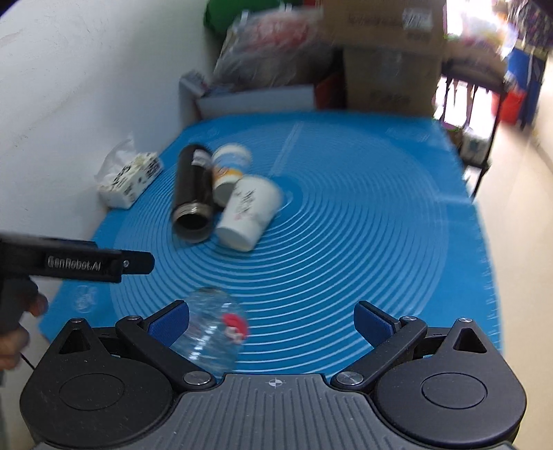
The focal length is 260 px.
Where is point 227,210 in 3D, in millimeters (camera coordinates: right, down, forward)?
(-60, -39, 313)

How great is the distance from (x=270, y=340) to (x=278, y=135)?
0.43 metres

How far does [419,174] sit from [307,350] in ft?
1.07

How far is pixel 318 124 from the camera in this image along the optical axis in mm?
532

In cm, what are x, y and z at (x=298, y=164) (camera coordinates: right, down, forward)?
(3.7, -13.5, 43.8)

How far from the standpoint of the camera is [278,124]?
1.853 feet

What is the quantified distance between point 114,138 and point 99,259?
1.631 ft

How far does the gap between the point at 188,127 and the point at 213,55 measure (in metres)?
0.31

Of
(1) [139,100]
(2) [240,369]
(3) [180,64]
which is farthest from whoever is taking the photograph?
(3) [180,64]

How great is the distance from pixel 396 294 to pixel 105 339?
26.4 centimetres

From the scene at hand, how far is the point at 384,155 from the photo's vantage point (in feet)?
1.37

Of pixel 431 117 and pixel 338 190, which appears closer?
pixel 338 190

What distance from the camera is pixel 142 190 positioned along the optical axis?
0.48 metres

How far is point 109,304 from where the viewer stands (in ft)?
1.03

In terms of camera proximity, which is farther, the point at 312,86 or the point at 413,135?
the point at 312,86

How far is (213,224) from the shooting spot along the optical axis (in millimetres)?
344

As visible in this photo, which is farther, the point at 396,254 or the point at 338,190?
the point at 338,190

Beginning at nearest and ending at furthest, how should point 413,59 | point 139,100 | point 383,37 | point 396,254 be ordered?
1. point 396,254
2. point 383,37
3. point 413,59
4. point 139,100

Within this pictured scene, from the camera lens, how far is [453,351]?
6.0 centimetres

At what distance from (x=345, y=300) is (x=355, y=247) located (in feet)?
0.24

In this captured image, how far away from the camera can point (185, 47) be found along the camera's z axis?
1.894 feet

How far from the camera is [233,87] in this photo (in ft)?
1.95

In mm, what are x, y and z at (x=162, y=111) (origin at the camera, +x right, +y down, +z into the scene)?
(-307, -352, 582)
